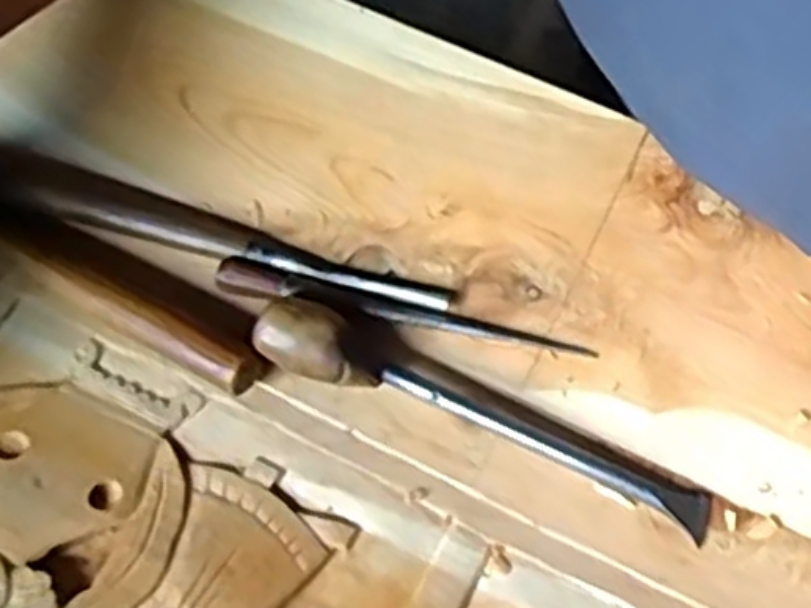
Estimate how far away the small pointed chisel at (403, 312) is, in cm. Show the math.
Edges: (216, 283), (597, 353)
Real size ~ 15.7 cm
Size in pixels = sqrt((597 - 216)**2 + (353 - 283)**2) = 387 px
Focal length ~ 1030 px
Distance from the camera = focal length * real size / size in pixels = 1030 * 15.7 / 387 = 41.8 cm
